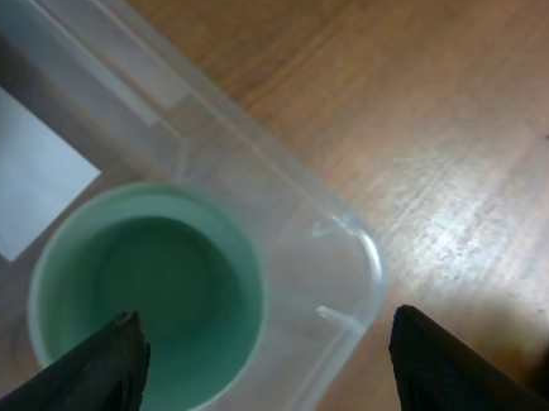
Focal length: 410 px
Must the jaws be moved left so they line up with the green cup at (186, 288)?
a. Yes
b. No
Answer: a.
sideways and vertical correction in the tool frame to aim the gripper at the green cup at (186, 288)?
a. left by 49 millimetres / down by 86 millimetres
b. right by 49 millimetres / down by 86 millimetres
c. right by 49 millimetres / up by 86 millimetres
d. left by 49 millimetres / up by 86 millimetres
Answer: a.
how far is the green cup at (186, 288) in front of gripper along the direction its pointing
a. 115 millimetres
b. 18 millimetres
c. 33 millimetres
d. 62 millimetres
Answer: a.
